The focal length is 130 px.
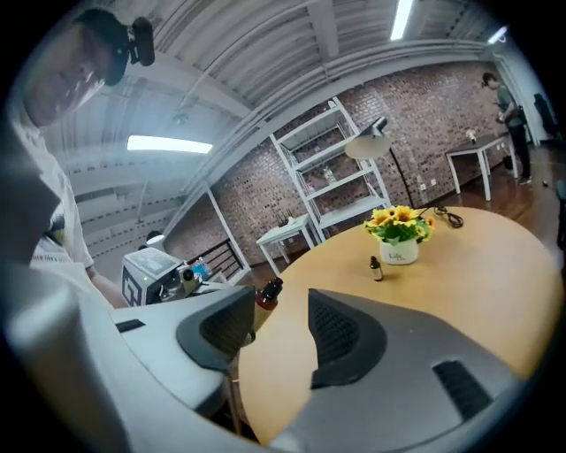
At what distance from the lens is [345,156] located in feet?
6.372

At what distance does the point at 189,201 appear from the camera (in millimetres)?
3669

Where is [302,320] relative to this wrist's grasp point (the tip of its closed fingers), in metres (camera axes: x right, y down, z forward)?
(0.075, 0.246, 0.234)

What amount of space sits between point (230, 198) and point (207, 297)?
10.792ft

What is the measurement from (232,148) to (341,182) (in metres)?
2.459

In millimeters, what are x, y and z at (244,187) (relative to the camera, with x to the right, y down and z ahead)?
(-789, -758, 2851)

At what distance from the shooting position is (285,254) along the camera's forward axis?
2.651 m

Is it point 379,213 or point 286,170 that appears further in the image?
point 286,170

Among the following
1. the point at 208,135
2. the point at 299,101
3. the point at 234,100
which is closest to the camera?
the point at 234,100

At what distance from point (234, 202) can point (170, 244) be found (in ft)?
16.491

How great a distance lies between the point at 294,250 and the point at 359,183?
1818 millimetres

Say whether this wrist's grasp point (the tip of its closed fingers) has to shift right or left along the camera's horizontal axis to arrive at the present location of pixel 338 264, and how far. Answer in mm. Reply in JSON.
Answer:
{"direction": "right", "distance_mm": 254}

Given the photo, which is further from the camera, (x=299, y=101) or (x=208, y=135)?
(x=208, y=135)

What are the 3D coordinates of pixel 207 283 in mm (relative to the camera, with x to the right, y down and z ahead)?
(-121, 104, 193)

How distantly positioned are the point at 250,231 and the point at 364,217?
243.0cm

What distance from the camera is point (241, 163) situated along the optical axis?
2.720 meters

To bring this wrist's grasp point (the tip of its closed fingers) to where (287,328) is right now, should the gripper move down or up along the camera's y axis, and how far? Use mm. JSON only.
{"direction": "down", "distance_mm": 270}

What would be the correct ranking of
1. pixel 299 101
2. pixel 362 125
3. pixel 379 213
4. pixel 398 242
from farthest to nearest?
1. pixel 299 101
2. pixel 362 125
3. pixel 379 213
4. pixel 398 242

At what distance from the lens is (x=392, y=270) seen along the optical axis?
1.078 ft

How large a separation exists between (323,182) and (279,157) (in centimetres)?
95.6

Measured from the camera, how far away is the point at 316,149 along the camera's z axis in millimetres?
1870

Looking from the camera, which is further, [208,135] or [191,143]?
[208,135]

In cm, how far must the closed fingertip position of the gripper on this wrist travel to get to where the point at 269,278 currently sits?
256.3

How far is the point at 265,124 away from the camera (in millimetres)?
2266

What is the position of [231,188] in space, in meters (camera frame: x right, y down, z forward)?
(-1.157, -0.767, 3.006)

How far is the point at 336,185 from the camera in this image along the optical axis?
1.585 meters

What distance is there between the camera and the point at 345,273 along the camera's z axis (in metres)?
0.446
